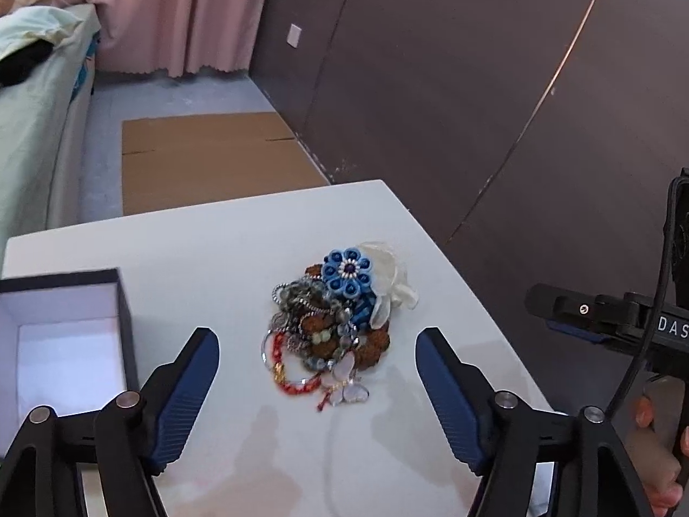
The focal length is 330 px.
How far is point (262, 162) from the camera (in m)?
1.130
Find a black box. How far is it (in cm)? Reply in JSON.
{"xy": [55, 337], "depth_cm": 18.2}
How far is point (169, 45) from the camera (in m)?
1.248
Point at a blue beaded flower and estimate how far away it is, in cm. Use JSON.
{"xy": [346, 269], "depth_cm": 25.2}
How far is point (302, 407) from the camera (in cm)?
21.4
